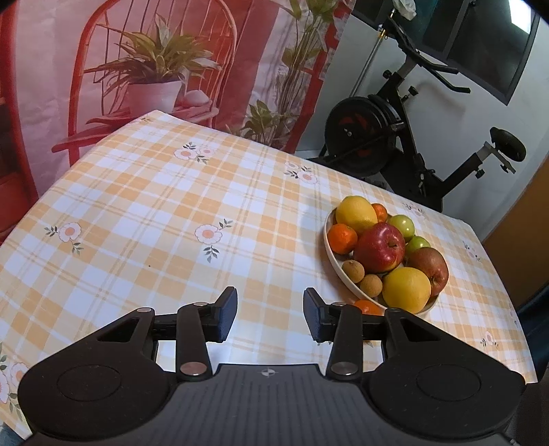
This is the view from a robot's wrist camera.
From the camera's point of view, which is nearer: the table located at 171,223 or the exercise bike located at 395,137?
The table
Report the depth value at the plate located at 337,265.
0.280 m
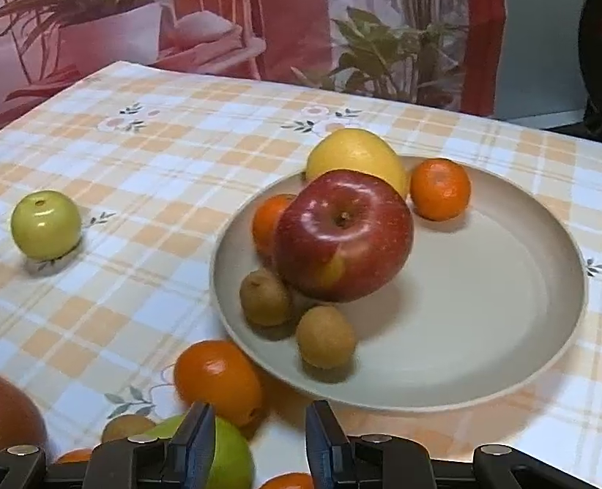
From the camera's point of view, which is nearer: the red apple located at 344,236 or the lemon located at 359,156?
The red apple
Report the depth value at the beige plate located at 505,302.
0.275 m
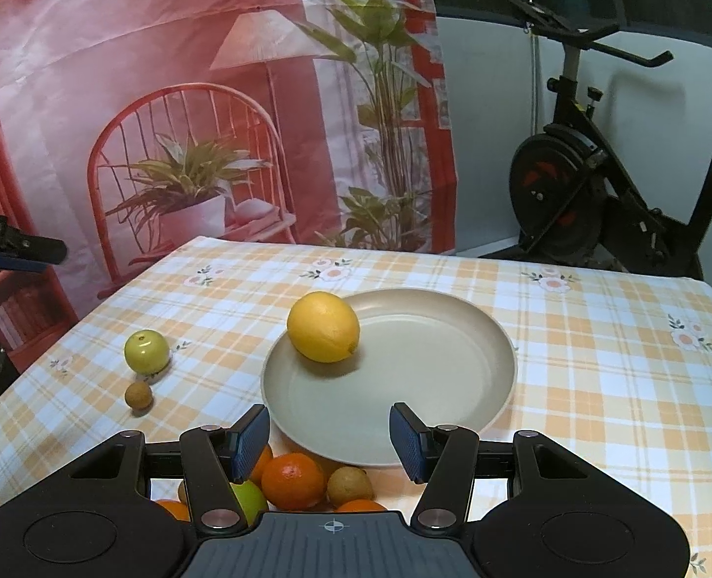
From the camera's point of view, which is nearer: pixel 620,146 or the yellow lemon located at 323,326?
The yellow lemon located at 323,326
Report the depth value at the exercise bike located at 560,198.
1.126 m
